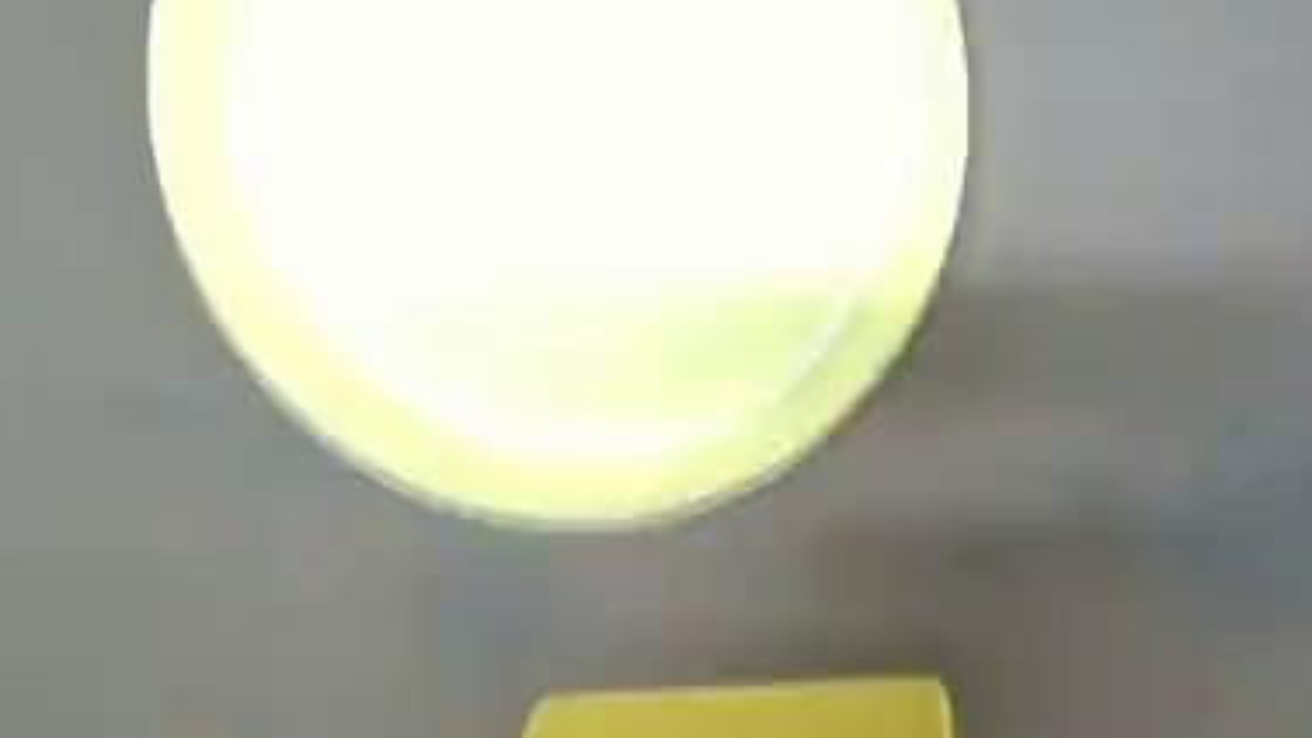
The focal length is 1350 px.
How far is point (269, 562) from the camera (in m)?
0.348
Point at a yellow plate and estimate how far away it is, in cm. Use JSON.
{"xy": [562, 57], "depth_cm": 30.9}
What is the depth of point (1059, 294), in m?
0.326
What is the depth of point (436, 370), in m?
0.327
